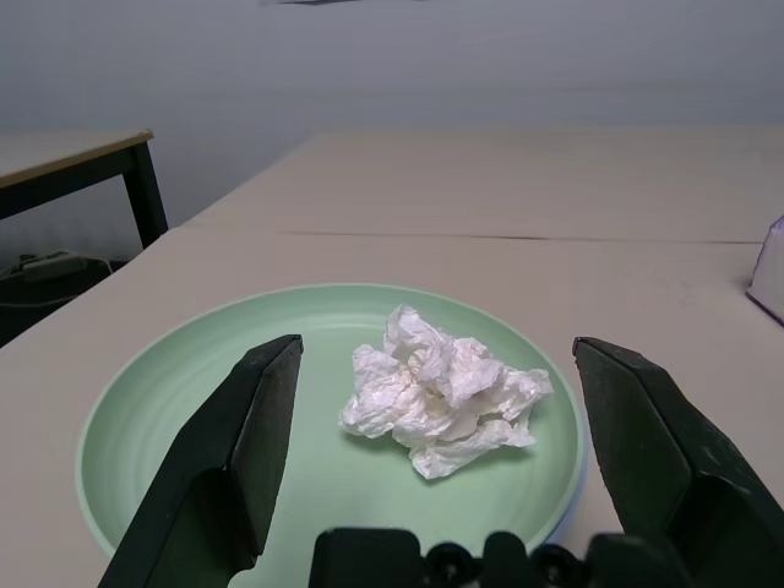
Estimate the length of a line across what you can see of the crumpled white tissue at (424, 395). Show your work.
Real size ≈ 7.6 cm
Edges: (353, 362), (531, 445)
Size in the image = √((531 - 353)² + (445 - 362)²) = 196 px
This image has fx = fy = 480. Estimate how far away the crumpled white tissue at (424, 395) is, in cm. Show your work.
Depth = focal length × real size / size in the image = 480 × 7.6 / 196 = 18.6 cm
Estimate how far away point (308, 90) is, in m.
1.334
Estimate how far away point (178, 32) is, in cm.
130.6
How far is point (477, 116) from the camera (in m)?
1.302
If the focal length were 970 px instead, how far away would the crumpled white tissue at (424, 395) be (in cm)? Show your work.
Depth = focal length × real size / size in the image = 970 × 7.6 / 196 = 37.6 cm
